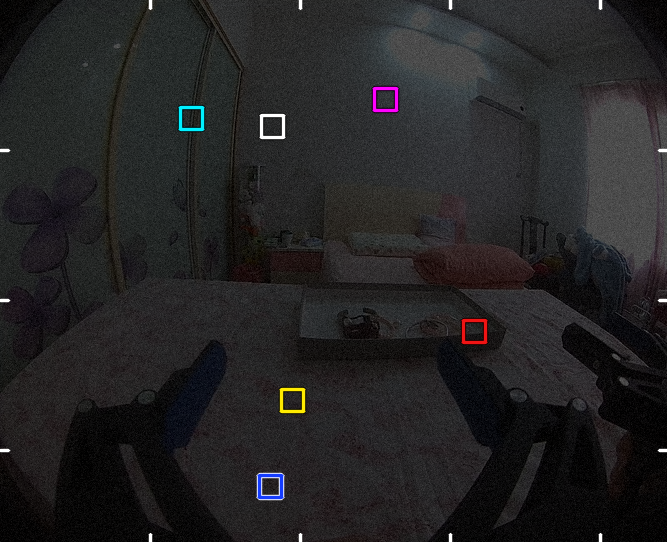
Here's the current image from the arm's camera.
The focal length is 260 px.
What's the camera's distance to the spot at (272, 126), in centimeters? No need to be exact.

207

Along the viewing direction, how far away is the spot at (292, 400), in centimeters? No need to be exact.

25

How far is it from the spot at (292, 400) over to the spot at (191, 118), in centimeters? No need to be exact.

171

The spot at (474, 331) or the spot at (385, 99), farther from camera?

spot at (385, 99)

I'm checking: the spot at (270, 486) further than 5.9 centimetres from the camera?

yes

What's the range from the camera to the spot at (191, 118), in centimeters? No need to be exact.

123

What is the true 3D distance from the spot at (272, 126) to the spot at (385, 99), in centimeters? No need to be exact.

112

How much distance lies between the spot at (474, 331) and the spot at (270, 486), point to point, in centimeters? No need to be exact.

39

